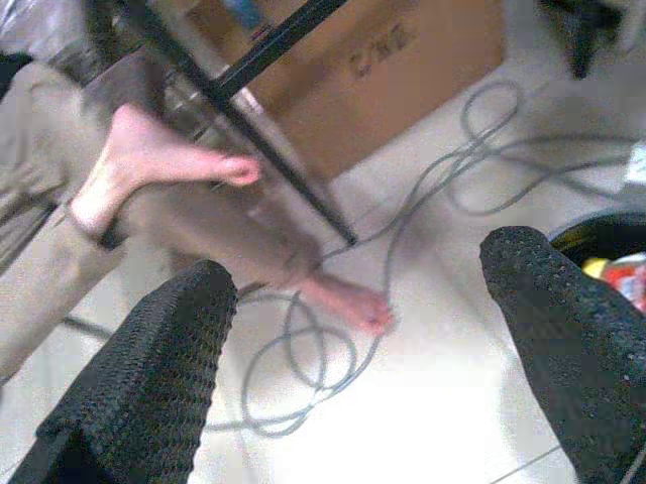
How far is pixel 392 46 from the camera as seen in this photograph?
0.71m

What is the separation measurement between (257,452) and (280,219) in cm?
49.1

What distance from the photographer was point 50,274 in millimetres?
482

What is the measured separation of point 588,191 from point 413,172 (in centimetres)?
32.0

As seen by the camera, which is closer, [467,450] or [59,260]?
[59,260]

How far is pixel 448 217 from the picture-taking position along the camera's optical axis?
0.80 m

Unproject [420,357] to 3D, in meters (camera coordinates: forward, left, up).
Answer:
(0.722, -0.164, -0.199)

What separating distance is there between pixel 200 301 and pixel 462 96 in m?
0.93

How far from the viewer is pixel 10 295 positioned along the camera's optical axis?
484 mm

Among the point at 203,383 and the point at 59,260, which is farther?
the point at 59,260

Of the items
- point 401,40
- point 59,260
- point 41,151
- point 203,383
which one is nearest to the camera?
point 203,383

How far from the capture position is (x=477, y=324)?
702 mm

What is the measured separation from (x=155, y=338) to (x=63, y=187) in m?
0.65

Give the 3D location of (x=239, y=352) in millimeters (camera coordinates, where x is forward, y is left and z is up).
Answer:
(875, 186, -231)

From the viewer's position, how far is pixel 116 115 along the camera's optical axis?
0.49 meters

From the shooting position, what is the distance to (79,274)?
490 millimetres

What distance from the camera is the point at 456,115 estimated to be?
87.5 cm

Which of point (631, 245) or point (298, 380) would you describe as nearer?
point (631, 245)

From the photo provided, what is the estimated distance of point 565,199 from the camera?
0.72 metres

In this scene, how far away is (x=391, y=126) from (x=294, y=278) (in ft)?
1.33

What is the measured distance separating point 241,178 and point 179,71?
5.47 inches

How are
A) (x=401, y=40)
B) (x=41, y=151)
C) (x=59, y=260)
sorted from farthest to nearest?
(x=401, y=40), (x=41, y=151), (x=59, y=260)

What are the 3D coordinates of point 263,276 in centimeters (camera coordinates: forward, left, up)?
(66.1, 10.2, -5.3)
